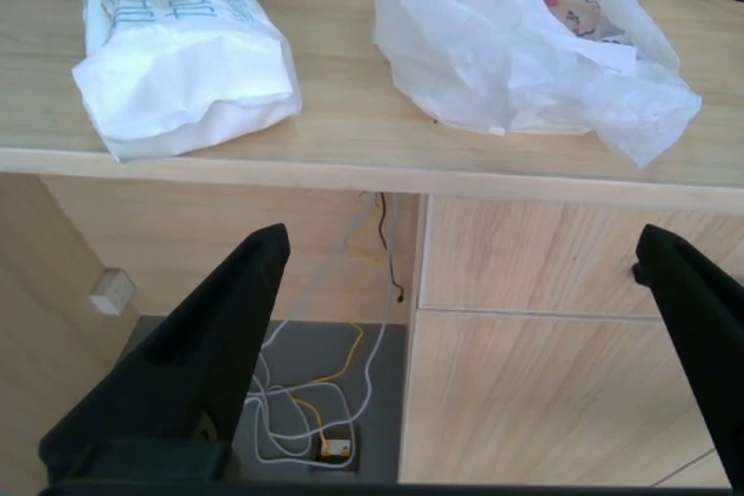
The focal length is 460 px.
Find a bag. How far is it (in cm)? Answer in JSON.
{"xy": [529, 62], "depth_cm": 22.8}
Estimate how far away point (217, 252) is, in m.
1.071
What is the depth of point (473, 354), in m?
0.437
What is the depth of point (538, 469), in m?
0.729
